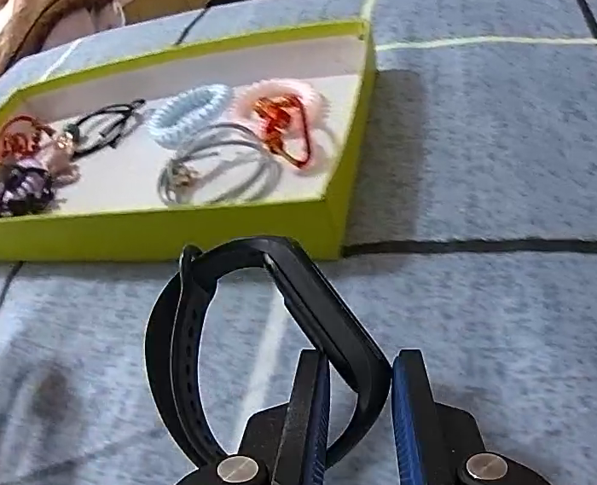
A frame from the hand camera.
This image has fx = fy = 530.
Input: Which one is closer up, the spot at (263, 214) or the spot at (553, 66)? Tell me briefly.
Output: Closer: the spot at (263, 214)
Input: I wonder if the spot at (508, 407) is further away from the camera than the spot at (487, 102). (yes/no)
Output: no
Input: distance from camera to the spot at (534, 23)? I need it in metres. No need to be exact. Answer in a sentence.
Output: The depth is 0.29m.
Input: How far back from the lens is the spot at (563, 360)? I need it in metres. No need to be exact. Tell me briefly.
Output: 0.15m.
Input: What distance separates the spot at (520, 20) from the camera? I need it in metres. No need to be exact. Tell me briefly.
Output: About 0.30m from the camera.
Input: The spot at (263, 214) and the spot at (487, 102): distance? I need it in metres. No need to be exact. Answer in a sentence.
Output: I get 0.14m.
